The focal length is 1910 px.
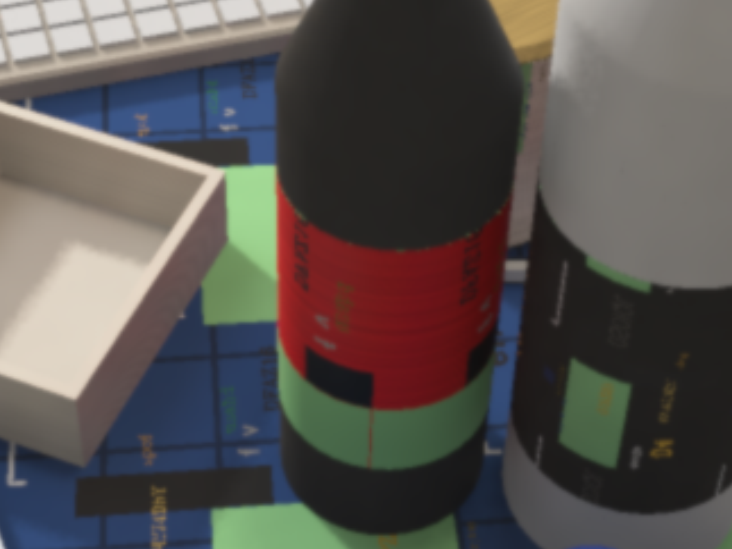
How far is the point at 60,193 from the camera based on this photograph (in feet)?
2.61

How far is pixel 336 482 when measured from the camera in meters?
0.67

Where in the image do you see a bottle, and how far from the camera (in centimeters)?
(395, 171), 55.3 centimeters

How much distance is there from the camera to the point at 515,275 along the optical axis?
76.7cm

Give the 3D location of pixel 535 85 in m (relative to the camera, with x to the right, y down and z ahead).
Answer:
(0.064, -0.071, 0.715)

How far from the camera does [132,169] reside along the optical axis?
76.8 cm

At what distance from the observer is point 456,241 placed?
0.58 metres

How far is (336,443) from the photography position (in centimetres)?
65.6

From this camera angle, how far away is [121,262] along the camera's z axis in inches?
30.36

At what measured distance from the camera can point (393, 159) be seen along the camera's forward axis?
0.55 m

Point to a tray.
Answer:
[28, 280]
